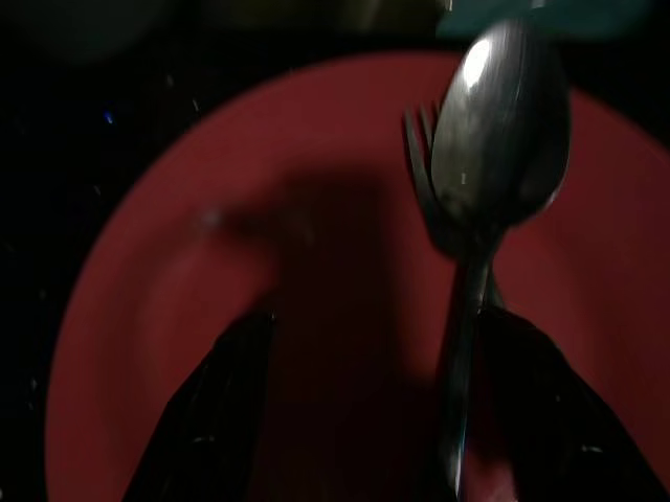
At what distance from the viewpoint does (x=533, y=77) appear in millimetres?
112

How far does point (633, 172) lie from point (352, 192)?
8.0 cm

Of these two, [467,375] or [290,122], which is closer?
[467,375]

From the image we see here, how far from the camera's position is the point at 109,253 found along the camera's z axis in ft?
0.467

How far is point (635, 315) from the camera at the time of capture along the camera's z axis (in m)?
0.111

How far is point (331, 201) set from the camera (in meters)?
0.143

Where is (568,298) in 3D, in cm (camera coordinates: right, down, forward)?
(6.4, 1.5, 11.9)

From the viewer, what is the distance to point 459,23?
16.0 cm

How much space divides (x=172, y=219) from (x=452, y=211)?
0.094m

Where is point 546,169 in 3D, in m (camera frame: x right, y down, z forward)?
(0.058, -0.021, 0.119)

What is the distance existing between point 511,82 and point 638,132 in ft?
0.128

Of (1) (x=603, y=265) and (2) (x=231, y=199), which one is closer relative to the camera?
(1) (x=603, y=265)

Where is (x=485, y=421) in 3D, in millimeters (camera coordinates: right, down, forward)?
(37, 45, 109)

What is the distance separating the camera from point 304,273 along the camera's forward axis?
139 mm

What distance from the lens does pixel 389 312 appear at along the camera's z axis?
0.415 ft

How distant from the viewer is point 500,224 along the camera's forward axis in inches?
4.75

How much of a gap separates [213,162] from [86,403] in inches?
3.43

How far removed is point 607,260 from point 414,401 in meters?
0.065

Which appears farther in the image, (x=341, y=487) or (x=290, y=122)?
(x=290, y=122)

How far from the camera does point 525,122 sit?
11.1 cm

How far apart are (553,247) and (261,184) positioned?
0.095m
